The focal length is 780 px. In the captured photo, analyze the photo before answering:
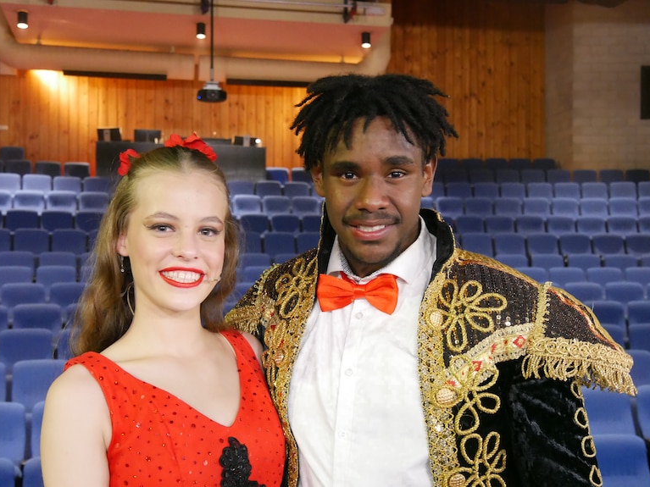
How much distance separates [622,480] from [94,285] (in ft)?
9.43

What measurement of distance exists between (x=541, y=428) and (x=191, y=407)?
2.41 ft

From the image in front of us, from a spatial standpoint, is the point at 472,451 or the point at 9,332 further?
the point at 9,332

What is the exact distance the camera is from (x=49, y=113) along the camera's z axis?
1152 cm

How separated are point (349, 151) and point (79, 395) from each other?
2.48 feet

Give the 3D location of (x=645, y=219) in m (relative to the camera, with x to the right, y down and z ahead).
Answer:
(3.49, -0.26, 8.47)

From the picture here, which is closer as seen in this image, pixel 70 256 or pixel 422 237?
pixel 422 237

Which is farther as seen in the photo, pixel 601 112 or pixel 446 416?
pixel 601 112

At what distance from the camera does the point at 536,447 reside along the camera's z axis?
1.55 metres

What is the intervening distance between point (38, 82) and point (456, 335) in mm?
11127

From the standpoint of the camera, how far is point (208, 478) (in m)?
1.64

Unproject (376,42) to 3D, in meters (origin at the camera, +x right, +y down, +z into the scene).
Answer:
(0.73, -2.85, 11.01)

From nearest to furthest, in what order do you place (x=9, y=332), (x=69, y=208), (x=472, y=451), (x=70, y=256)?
(x=472, y=451)
(x=9, y=332)
(x=70, y=256)
(x=69, y=208)

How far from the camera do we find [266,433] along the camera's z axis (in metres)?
1.74

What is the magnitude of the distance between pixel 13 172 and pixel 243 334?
8430mm

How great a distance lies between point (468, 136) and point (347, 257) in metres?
10.8

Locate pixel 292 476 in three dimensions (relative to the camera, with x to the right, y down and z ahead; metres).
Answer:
(-0.07, 0.52, 1.72)

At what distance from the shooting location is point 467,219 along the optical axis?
795 cm

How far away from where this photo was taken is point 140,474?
1.57 meters

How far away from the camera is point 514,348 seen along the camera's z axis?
1.60 metres

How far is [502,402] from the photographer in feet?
5.32

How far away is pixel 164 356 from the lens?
1.78 meters

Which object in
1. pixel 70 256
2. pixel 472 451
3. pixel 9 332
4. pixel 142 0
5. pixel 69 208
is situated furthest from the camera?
pixel 142 0
